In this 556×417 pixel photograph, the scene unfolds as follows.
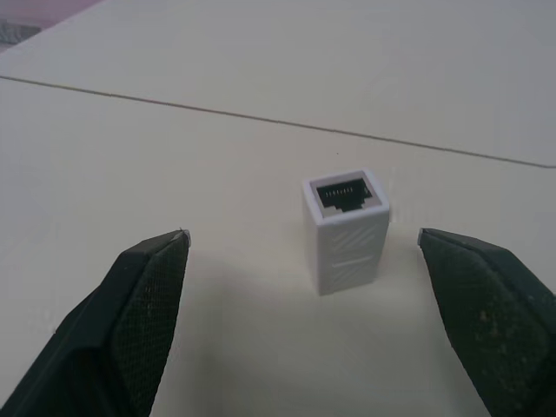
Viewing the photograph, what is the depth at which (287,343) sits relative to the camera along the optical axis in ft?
0.335

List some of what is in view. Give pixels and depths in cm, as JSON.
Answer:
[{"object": "white coupler", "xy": [347, 229], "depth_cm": 9.2}]

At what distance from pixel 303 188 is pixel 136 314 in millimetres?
54

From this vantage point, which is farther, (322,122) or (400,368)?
(322,122)

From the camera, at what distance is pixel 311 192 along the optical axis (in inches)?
3.75

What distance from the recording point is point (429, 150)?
0.154m

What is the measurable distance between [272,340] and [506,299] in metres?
0.064

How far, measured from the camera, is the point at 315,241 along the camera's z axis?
0.094 meters

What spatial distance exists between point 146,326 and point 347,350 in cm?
5.9

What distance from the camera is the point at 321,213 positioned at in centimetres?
9.1

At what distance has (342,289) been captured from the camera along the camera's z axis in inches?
4.42

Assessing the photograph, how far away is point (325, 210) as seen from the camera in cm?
9.2

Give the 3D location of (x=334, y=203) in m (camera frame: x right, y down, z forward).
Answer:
(0.016, -0.002, 0.096)

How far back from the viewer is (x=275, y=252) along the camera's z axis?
4.76 inches

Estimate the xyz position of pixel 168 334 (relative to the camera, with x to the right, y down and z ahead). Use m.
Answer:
(-0.026, 0.029, 0.080)

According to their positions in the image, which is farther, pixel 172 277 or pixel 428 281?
pixel 428 281

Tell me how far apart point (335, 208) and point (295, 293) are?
0.113 ft

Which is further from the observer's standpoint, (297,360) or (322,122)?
(322,122)
